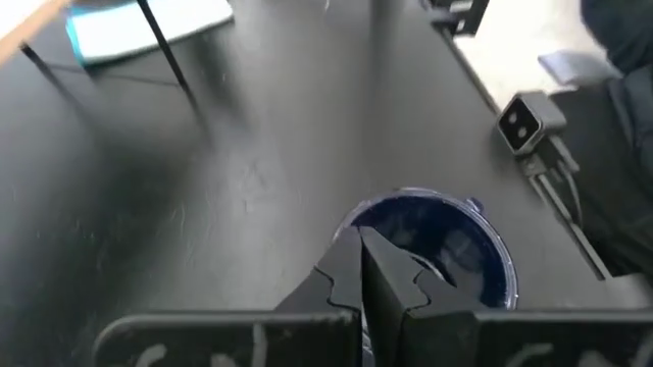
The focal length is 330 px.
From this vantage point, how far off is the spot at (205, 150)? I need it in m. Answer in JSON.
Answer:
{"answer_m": 0.334}
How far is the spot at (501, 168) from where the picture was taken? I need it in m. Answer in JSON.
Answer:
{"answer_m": 0.314}
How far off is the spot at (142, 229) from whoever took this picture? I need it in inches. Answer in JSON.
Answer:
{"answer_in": 11.4}
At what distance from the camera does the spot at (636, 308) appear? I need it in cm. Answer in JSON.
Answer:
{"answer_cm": 23.5}
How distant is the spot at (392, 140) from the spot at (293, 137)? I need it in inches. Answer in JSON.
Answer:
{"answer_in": 4.0}
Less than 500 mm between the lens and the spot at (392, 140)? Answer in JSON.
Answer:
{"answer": true}
